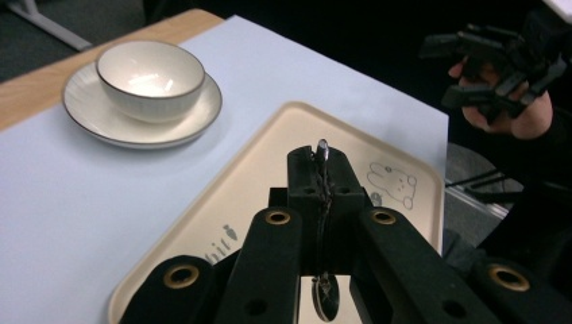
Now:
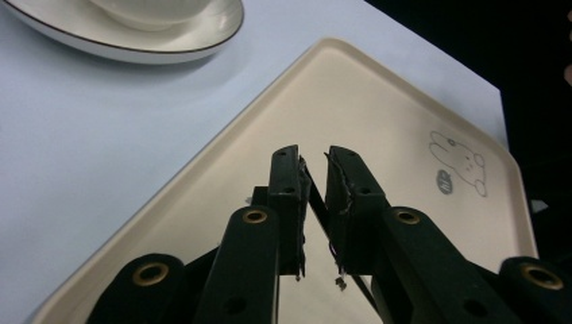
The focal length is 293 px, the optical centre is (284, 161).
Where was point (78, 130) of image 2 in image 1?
[124, 194]
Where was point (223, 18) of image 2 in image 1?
[208, 105]
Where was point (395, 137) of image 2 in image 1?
hidden
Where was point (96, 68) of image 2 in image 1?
[131, 153]
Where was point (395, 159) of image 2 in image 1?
hidden
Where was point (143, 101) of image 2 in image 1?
[160, 171]
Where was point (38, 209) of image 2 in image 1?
[108, 241]
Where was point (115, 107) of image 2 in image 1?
[143, 177]
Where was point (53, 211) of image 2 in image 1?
[115, 242]
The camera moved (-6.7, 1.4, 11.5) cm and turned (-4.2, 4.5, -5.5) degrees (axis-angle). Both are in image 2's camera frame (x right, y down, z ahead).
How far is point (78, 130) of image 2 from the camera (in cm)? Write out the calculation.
In image 1: (124, 194)
Lens distortion: small
With the camera's turn undone = (124, 194) rotated by (4.2, -4.5, 5.5) degrees = (92, 156)
Disparity in y = 156 − 130 = 26 px
Pixels from centre = 156 − 161 = -5 px
Depth = (focal length × move down − pixels from centre × move ahead) / disparity = (293 × 1.4 − (-5) × 11.5) / 26 = (410.2 − (-57.5)) / 26 = 467.7 / 26 = 18.0 cm
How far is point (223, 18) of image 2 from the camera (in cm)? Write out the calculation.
In image 1: (208, 105)
Lens distortion: small
With the camera's turn undone = (208, 105) rotated by (4.2, -4.5, 5.5) degrees = (188, 72)
Disparity in y = 72 − 18 = 54 px
Pixels from centre = 72 − 161 = -89 px
Depth = (focal length × move down − pixels from centre × move ahead) / disparity = (293 × 1.4 − (-89) × 11.5) / 54 = (410.2 − (-1023.5)) / 54 = 1433.7 / 54 = 26.6 cm
